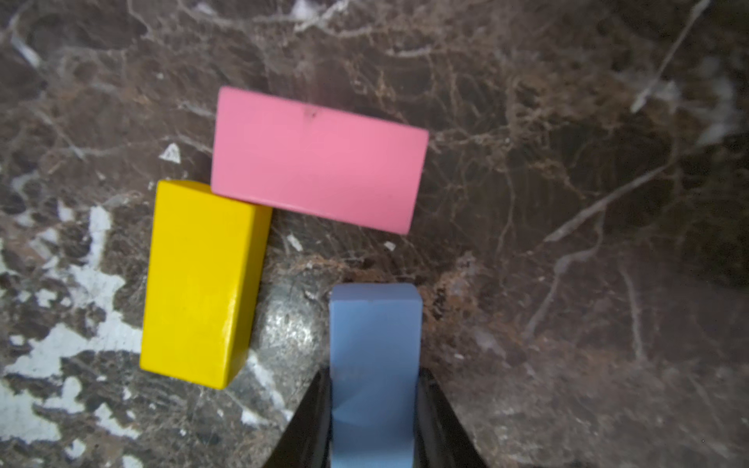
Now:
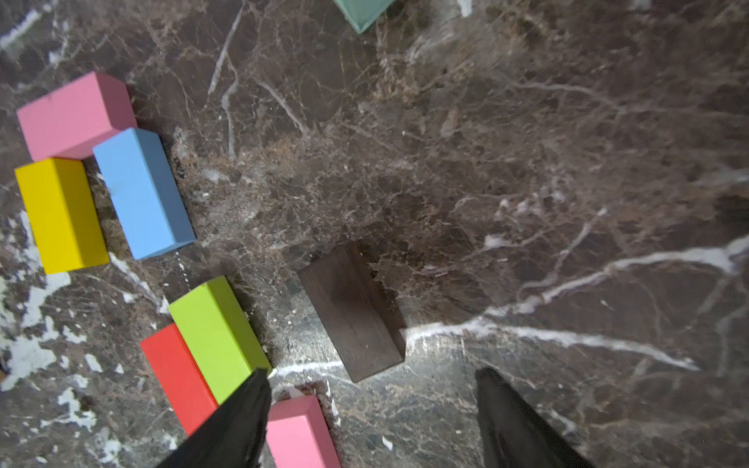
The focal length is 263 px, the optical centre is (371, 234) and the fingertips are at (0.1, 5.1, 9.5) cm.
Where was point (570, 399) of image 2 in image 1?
out of view
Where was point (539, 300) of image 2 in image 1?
out of view
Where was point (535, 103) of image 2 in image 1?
out of view
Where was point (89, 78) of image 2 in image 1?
[410, 136]
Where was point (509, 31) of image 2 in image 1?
out of view
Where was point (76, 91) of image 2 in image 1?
[372, 134]
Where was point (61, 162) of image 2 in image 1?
[258, 219]
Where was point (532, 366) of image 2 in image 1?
out of view
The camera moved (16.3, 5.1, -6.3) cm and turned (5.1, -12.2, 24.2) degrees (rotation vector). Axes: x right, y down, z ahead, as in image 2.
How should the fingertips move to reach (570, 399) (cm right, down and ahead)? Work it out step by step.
In image 1: out of view, so can't triangulate
Estimated depth: about 12.7 cm
Right of the camera: about 9.7 cm
Down from the camera: about 7.5 cm
Offset = (right, down, depth) - fingertips = (9.7, 7.5, 12.7) - (0.1, 5.1, 9.5) = (9.6, 2.4, 3.2) cm
Is that point where the fingertips would close? no
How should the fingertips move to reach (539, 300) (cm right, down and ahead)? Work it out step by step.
In image 1: out of view, so can't triangulate
Estimated depth: about 12.4 cm
Right of the camera: about 7.9 cm
Down from the camera: about 2.9 cm
Offset = (right, down, depth) - fingertips = (7.9, 2.9, 12.4) - (0.1, 5.1, 9.5) = (7.8, -2.2, 2.9) cm
Is that point where the fingertips would close? no
